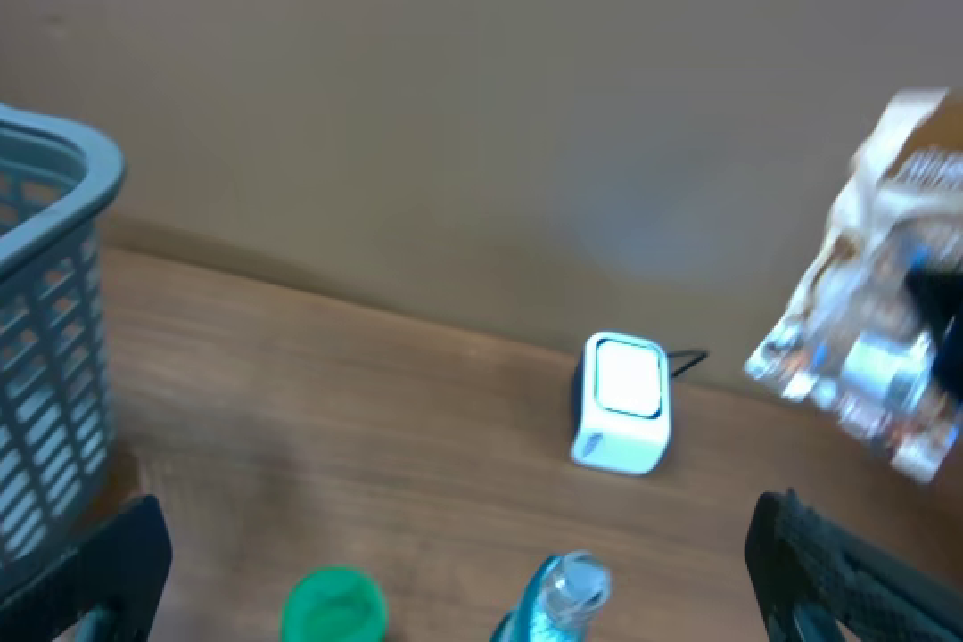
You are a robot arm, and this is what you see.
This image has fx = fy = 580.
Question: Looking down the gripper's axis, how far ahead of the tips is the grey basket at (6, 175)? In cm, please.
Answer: 30.2cm

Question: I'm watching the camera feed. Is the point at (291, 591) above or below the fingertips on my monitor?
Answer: below

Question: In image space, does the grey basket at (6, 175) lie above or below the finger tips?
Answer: above

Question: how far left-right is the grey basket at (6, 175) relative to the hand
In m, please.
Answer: 0.294m to the left

